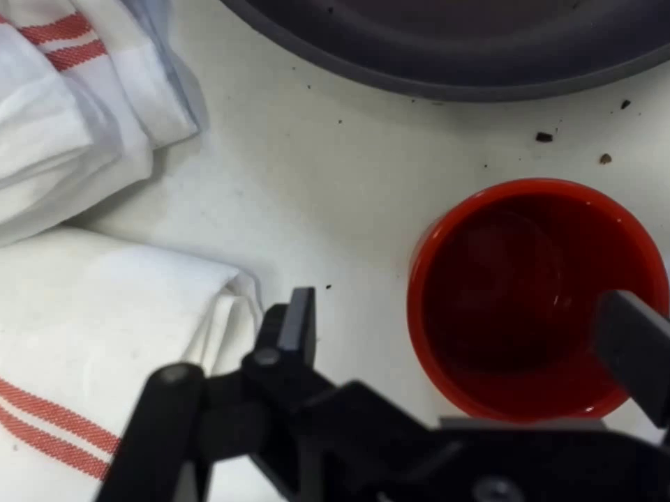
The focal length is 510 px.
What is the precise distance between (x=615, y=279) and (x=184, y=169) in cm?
20.8

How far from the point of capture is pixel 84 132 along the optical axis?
0.717 ft

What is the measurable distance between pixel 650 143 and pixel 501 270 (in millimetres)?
96

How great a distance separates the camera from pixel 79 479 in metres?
0.260

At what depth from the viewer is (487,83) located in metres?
0.211

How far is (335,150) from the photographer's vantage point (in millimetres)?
260

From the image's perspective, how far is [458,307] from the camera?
25.6 cm

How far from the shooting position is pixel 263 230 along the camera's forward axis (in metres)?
0.266

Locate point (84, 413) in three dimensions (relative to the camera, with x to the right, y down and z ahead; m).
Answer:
(-0.123, 0.080, 0.257)

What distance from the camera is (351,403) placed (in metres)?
0.095

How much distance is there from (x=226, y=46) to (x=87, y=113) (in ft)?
0.253

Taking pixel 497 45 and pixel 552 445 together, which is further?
pixel 497 45

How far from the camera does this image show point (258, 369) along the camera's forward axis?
114 mm

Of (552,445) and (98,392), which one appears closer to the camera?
(552,445)

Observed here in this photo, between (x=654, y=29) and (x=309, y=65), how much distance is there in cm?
15.5

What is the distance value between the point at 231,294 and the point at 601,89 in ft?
0.680

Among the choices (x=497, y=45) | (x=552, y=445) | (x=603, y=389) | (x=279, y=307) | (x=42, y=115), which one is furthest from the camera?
(x=497, y=45)

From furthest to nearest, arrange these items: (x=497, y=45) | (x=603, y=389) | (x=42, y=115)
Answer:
(x=497, y=45) > (x=42, y=115) > (x=603, y=389)

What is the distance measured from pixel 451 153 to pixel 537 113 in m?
0.046

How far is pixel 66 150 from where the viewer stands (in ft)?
0.714

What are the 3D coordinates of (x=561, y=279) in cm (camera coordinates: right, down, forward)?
(11.1, 1.4, 24.7)

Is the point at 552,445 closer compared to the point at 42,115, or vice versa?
the point at 552,445

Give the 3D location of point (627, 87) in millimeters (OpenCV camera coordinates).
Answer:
(143, -80, 245)
